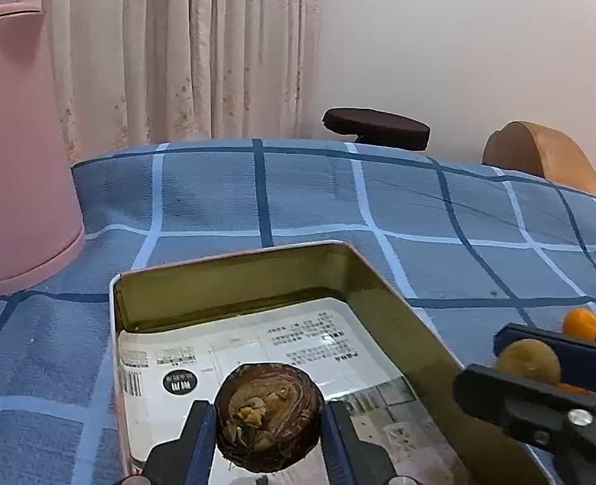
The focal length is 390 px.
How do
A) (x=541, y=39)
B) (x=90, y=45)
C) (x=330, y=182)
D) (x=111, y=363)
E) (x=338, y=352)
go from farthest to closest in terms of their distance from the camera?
(x=541, y=39)
(x=90, y=45)
(x=330, y=182)
(x=338, y=352)
(x=111, y=363)

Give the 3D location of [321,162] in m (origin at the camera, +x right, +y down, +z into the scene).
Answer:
(0.026, -0.086, 0.409)

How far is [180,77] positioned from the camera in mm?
1264

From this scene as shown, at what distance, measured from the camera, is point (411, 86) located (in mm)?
2389

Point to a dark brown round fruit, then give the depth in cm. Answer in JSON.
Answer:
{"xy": [268, 418], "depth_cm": 10.8}

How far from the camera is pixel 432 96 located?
7.792ft

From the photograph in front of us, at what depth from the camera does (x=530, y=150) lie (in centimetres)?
133.5

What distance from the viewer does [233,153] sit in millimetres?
397

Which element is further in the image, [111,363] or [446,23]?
[446,23]

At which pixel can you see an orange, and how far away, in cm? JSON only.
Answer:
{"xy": [583, 323], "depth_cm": 23.7}

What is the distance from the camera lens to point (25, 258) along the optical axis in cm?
25.2

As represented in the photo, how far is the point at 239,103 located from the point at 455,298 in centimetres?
167.4

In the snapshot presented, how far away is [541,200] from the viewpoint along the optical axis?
44.2 cm

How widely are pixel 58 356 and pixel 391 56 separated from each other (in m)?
2.645

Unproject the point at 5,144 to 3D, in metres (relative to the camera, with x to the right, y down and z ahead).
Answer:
(-0.207, -0.083, 0.216)

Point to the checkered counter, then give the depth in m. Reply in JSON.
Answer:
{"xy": [10, 358], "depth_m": 0.187}

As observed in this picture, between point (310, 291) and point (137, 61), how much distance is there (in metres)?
1.188

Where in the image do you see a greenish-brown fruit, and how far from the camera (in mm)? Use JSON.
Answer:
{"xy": [528, 361], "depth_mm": 108}

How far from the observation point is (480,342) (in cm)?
24.6

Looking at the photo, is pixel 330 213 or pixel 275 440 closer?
pixel 275 440

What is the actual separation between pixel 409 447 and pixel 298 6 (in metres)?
2.420

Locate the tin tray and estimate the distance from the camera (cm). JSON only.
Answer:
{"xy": [393, 295], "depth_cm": 21.1}
